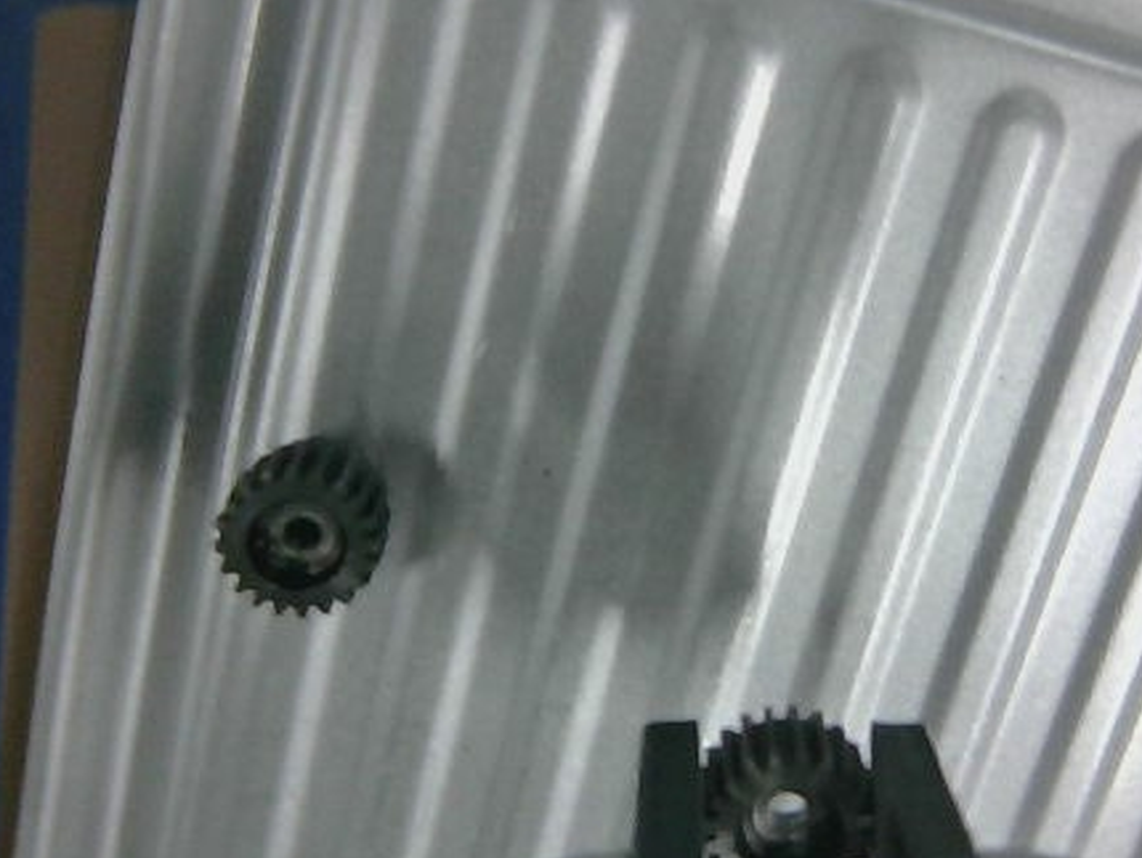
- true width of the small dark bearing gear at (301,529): 2.2 centimeters
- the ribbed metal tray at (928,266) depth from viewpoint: 17.0 centimeters
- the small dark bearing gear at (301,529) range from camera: 16.5 centimeters
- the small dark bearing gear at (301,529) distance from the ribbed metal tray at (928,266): 9.3 centimeters
